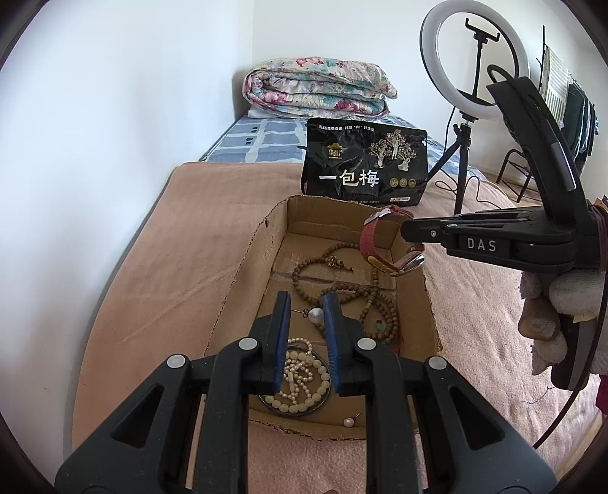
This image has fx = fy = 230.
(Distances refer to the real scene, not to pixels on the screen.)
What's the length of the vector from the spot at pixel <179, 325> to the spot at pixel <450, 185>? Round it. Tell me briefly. Roughly 66 cm in a straight line.
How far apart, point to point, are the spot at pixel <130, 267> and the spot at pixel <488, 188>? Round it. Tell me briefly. Straight line: 91 cm.
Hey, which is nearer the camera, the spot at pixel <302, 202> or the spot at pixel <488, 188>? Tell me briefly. That would be the spot at pixel <302, 202>.
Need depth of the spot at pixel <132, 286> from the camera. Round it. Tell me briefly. Maybe 24 cm.
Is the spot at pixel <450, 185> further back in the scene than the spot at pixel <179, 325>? Yes.
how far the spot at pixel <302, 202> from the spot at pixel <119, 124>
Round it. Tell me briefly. About 32 cm apart.
